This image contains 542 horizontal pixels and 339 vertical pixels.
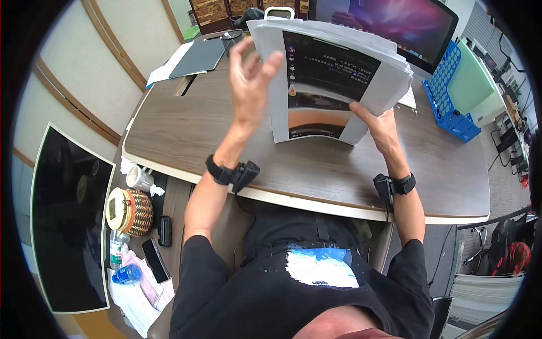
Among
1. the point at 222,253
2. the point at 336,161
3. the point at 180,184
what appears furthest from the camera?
the point at 180,184

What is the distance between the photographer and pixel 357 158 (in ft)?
1.40

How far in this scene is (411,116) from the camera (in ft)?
1.52

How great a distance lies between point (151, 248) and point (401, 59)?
81.8 cm

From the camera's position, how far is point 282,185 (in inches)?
16.19

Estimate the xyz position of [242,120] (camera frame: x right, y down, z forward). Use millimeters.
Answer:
(-54, -80, 253)

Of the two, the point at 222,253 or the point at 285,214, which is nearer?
the point at 285,214

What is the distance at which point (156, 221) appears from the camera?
0.51 metres

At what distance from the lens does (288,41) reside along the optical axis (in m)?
0.19

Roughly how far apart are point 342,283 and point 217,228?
393 mm

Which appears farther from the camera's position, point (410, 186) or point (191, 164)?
point (191, 164)

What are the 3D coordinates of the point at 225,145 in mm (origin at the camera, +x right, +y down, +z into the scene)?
(-86, -44, 273)

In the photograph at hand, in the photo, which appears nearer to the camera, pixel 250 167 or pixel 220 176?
pixel 220 176

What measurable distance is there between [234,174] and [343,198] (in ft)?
0.83

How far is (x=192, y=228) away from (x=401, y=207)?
45.2 cm

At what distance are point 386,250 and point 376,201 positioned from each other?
0.23 meters

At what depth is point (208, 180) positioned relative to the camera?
0.29 m

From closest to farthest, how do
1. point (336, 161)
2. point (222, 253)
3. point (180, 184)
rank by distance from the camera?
point (336, 161)
point (222, 253)
point (180, 184)

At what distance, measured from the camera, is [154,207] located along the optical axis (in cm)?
52.1

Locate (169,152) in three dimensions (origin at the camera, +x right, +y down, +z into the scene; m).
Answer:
(-0.331, -0.062, 0.456)

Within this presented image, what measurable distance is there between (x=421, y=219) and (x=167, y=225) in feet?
2.47

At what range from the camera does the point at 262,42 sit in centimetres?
21.1

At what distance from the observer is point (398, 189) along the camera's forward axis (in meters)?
0.31
